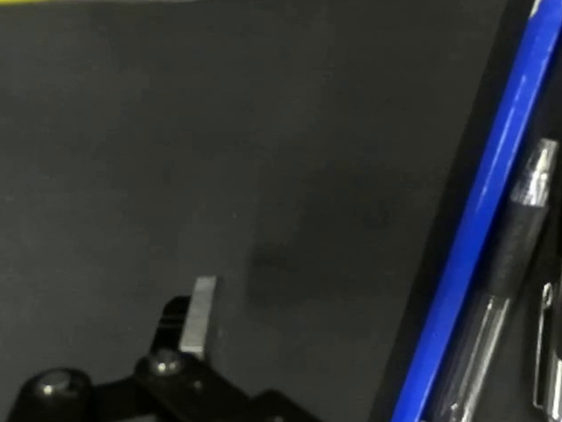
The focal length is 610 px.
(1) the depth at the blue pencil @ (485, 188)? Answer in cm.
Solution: Around 15.6 cm.
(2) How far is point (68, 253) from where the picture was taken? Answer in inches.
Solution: About 6.6 in.
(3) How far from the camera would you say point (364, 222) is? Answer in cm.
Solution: Point (364, 222) sits about 16.4 cm away.
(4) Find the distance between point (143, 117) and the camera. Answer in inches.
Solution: Depth: 6.1 in.
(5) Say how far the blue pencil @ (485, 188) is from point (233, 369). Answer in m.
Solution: I get 0.087 m.
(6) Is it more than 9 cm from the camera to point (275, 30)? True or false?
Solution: true
